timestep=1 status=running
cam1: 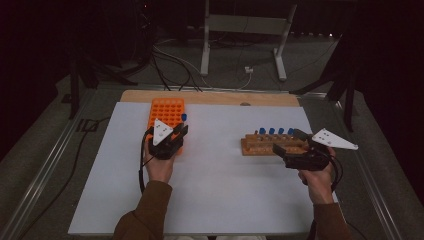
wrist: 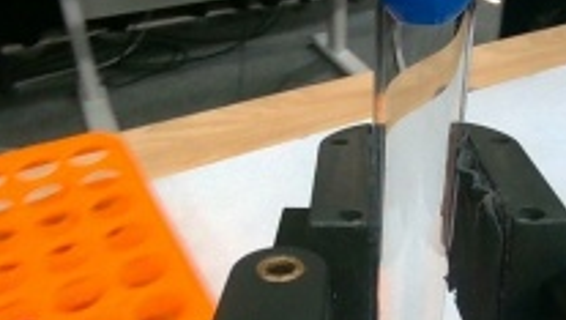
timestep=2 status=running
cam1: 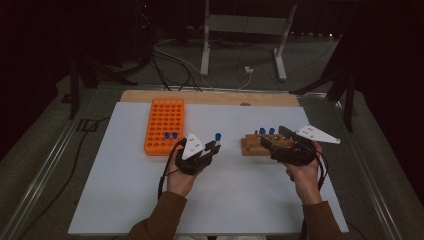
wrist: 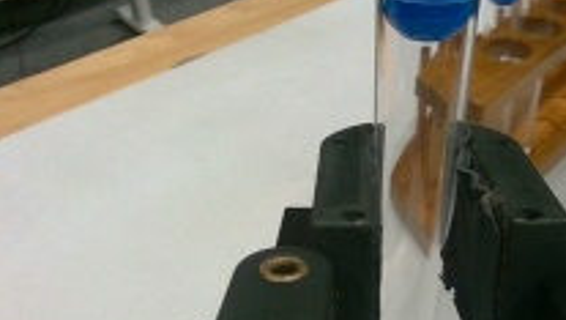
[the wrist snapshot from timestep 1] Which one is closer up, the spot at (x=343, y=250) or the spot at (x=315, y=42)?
The spot at (x=343, y=250).
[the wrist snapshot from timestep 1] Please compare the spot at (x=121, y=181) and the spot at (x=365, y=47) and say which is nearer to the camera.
The spot at (x=121, y=181), it seems.
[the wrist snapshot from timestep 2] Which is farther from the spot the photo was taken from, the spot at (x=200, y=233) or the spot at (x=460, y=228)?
Looks like the spot at (x=200, y=233).
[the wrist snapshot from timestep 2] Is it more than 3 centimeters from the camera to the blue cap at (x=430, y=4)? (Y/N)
Y
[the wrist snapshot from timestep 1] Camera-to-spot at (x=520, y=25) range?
I'd say 150.1 centimeters.
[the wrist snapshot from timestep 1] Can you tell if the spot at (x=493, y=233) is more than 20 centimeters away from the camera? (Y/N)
N
